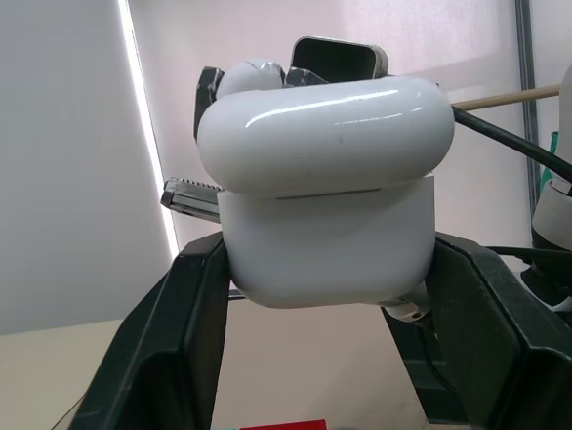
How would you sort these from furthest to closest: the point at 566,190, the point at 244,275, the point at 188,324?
the point at 566,190 → the point at 244,275 → the point at 188,324

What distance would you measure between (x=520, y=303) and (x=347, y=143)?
4.0 centimetres

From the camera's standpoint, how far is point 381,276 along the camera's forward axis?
0.09 m

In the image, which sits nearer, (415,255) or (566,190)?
(415,255)

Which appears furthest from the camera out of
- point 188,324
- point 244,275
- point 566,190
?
point 566,190

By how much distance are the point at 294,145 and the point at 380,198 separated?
0.079 ft

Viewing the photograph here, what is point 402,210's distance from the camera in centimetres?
8.3

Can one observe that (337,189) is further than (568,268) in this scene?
No

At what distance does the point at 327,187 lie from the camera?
76 millimetres

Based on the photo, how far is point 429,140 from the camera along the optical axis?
0.07 m

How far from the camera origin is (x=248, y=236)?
3.33 inches

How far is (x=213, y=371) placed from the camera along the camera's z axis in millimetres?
75

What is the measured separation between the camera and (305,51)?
0.19m

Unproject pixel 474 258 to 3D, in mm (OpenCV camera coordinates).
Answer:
(36, 8, 73)

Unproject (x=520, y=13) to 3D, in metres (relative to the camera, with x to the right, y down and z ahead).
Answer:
(0.643, -0.554, 1.047)

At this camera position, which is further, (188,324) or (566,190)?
(566,190)

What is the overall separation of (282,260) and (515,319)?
0.05 meters

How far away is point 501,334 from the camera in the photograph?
6.1 centimetres

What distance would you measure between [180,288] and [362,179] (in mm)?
40

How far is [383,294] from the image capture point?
8.7cm

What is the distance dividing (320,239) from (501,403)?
0.04 m

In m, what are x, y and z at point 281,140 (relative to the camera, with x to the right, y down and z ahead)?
(-0.001, -0.014, 0.070)
